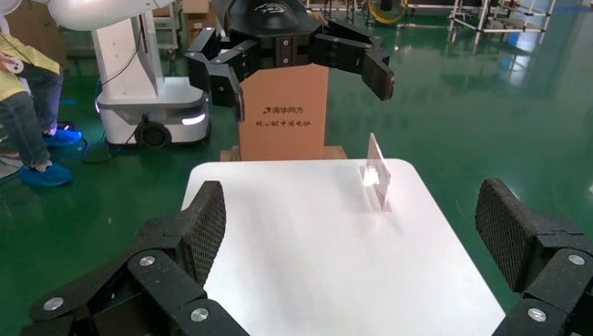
> Report the depth value at point (127, 126). Measure in metres. Digits only.
2.82
> Report the depth value at point (323, 327). Measure in metres. Digits only.
0.63
> Report the depth value at point (101, 178). Measure in metres. Digits only.
2.53
> Report the depth value at point (260, 309). Measure in metres. Digits only.
0.67
> Report the depth value at point (64, 152). Measure in metres. Digits only.
2.86
> Report the depth value at point (436, 310). Measure in metres. Digits only.
0.64
> From this vantage point, how far off is point (48, 208)? Measure in metres. Digits only.
2.30
